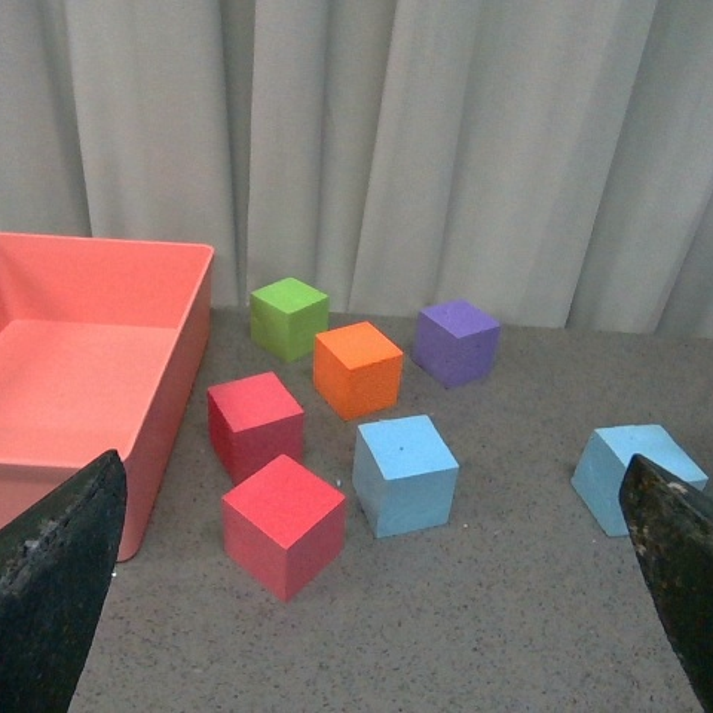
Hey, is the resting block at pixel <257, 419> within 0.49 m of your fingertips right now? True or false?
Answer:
True.
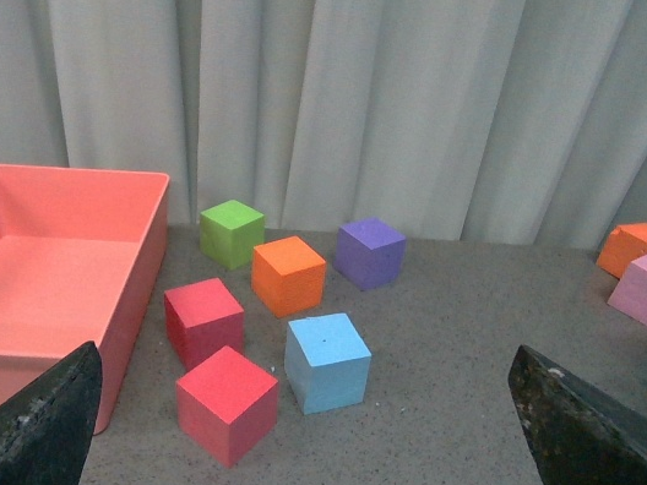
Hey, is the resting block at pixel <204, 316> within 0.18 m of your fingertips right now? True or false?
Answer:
False.
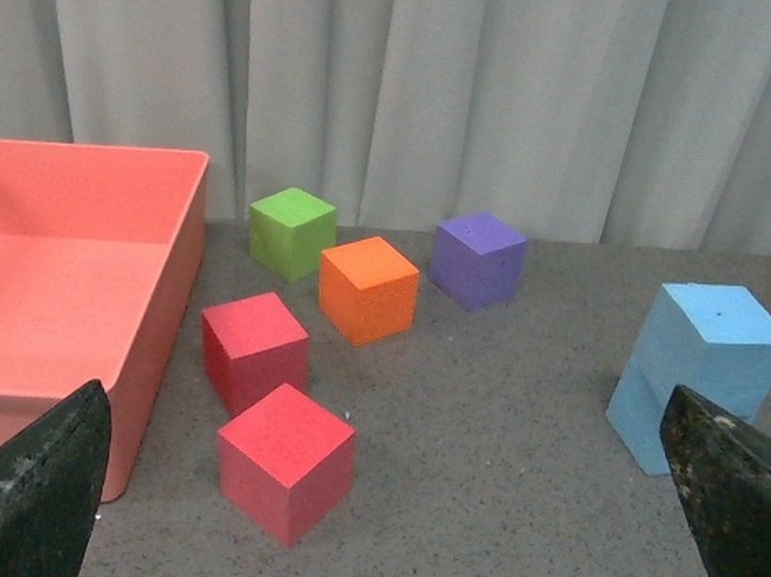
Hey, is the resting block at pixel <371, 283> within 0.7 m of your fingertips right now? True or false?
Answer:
True.
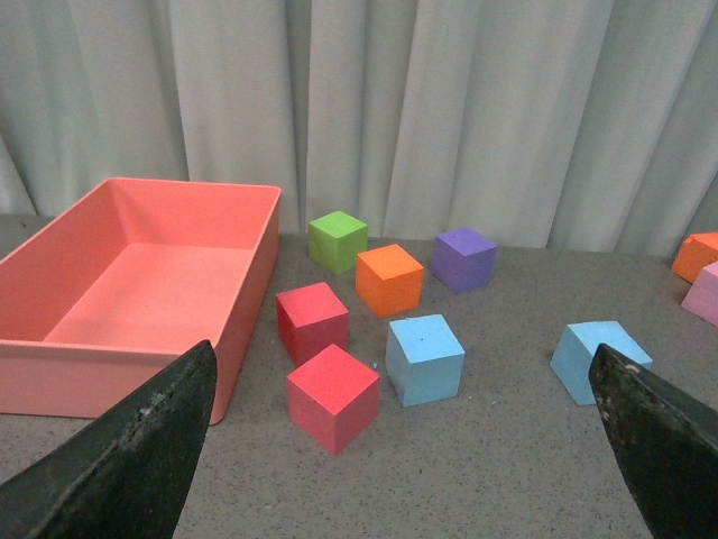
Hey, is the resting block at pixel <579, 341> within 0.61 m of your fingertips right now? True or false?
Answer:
True.
